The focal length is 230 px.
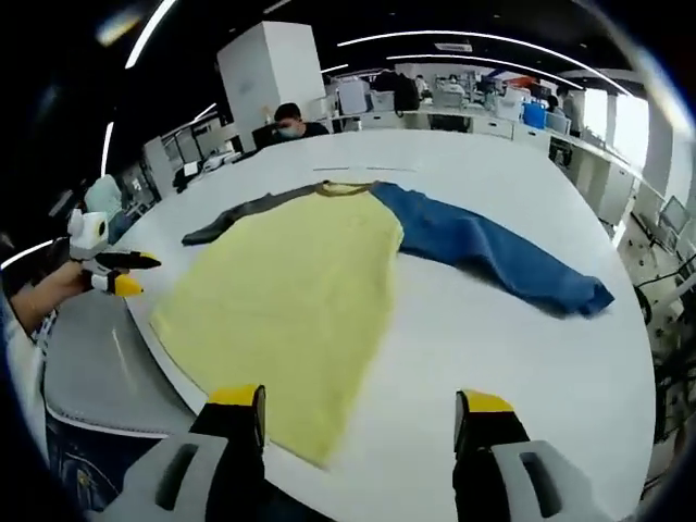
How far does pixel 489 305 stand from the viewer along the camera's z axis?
0.649ft

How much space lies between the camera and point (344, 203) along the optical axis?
0.380 m

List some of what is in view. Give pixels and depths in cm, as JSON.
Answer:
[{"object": "blue sleeve", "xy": [500, 261], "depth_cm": 22.9}]

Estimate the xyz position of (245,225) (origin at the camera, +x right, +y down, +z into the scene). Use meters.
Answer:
(-0.213, -0.108, 0.395)

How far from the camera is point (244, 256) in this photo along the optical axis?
322 mm

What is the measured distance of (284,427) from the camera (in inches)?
5.87

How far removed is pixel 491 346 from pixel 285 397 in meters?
0.179

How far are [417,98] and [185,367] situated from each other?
8.607 feet

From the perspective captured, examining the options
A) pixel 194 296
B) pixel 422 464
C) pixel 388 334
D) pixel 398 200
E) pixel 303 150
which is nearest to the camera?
pixel 422 464

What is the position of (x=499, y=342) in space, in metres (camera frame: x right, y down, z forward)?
(0.125, 0.053, 0.169)

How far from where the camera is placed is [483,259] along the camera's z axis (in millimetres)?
225

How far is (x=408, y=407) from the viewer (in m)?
0.150

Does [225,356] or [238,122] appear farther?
[238,122]

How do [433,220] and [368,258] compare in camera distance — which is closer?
[368,258]

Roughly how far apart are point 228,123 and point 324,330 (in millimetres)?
3678

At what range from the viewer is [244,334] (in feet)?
0.725

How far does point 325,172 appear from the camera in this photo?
543 mm

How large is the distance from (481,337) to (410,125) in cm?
270.1
